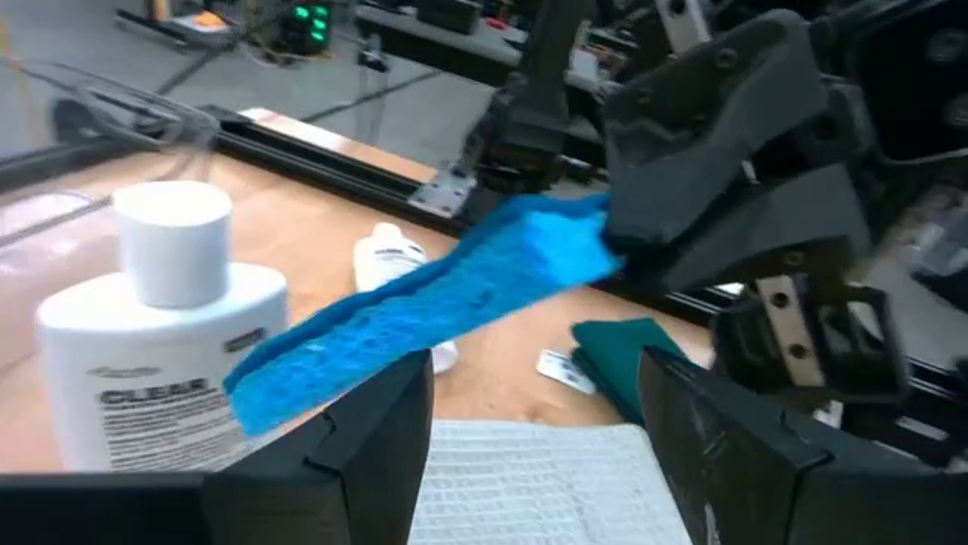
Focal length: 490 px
Q1. Across and up/down, how far is the bright blue sponge from where the TCP is pointing?
a: left 0 cm / down 2 cm
b: left 0 cm / up 2 cm
A1. b

Q2. Can you tell which is nearer the fingertips, the white bottle at 145,332 or the dark green cloth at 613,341?
a: the dark green cloth
b: the white bottle
A2. b

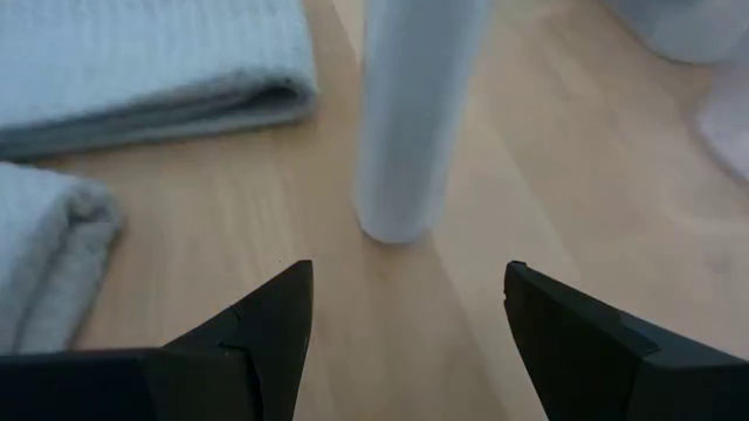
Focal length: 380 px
Q3. Across and up/down, how far is the grey cloth at 134,70 from where the TCP is pointing?
a: right 11 cm / up 6 cm
b: left 11 cm / up 6 cm
c: right 11 cm / down 6 cm
d: left 11 cm / down 6 cm
A3. b

